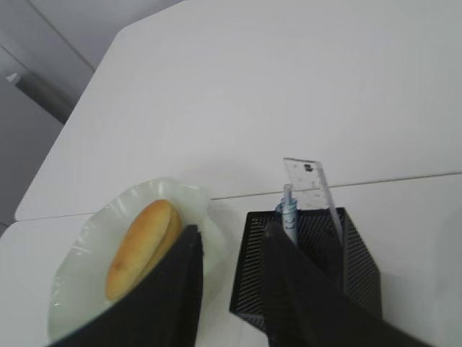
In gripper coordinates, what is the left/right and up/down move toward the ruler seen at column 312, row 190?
Move 5.5 centimeters to the right and 3.8 centimeters down.
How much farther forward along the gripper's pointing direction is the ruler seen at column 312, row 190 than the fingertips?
Roughly 9.7 centimeters.
